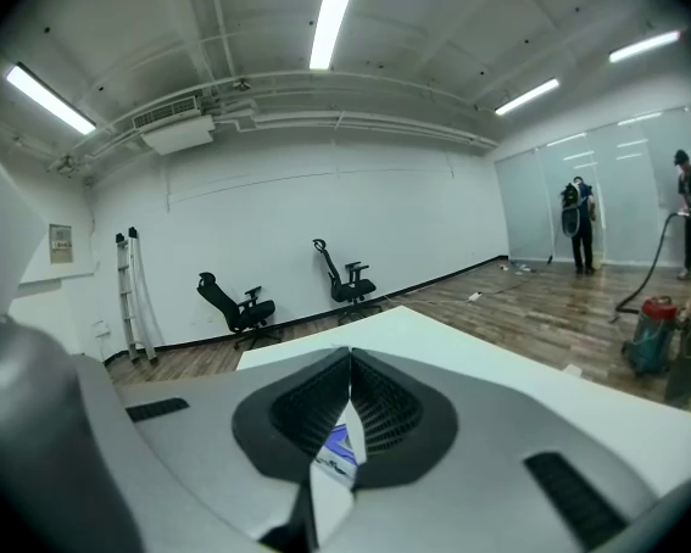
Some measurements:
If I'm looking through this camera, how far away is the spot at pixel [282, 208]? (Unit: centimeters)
236.7 centimeters.
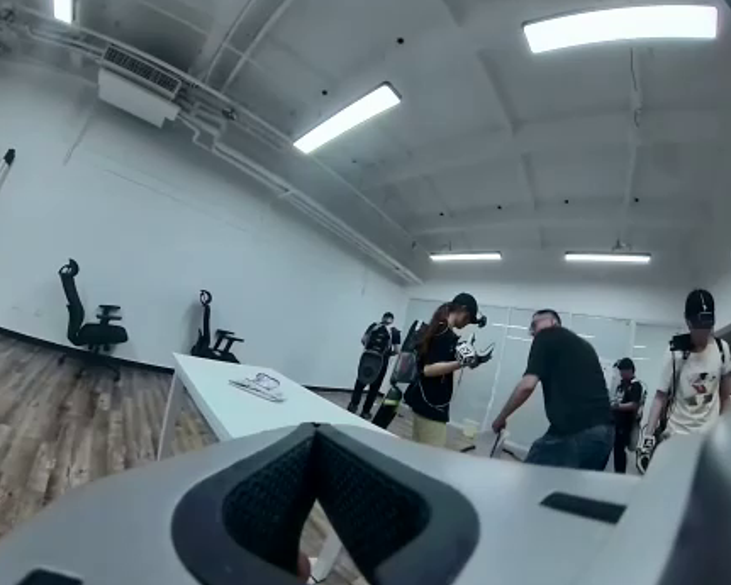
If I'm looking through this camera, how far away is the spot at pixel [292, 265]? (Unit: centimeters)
378.6 centimeters.
